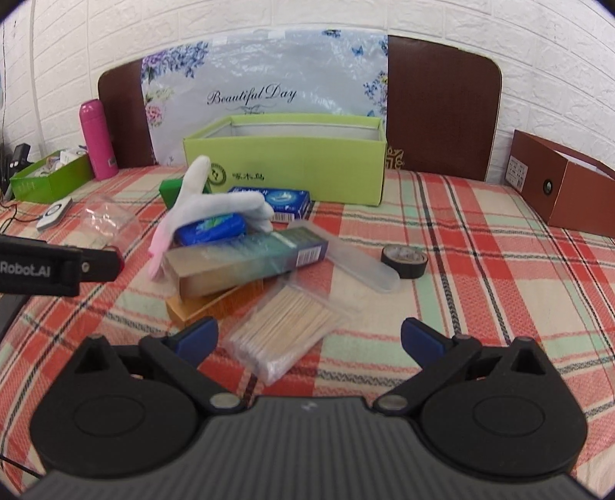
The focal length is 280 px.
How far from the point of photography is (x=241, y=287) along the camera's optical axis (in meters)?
0.23

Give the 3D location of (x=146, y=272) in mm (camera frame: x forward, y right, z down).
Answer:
(273, -174, 25)

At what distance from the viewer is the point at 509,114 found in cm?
39.8

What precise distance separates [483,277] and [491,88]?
356 millimetres

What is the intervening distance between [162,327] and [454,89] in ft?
1.74

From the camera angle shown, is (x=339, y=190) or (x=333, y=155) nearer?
(x=333, y=155)

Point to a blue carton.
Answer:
(276, 198)

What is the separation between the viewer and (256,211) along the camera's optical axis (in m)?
0.25

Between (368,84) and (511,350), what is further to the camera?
(368,84)

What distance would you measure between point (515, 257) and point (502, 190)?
196mm

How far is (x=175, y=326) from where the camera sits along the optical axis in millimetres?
214

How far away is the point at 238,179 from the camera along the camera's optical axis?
1.247 feet

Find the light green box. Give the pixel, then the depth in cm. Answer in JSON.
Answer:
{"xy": [291, 165], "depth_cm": 35.3}

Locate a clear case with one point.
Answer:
(361, 265)

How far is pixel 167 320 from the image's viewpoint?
219 millimetres

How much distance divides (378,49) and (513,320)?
0.43 metres

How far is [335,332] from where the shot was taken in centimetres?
21.5

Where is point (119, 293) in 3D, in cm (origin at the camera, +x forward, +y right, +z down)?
(24.6, -19.3, 4.6)

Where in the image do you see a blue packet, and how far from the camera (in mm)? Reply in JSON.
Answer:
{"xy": [211, 229], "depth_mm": 232}

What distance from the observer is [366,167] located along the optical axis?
333mm

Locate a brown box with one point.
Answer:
(561, 185)

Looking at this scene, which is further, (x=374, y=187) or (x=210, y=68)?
(x=210, y=68)
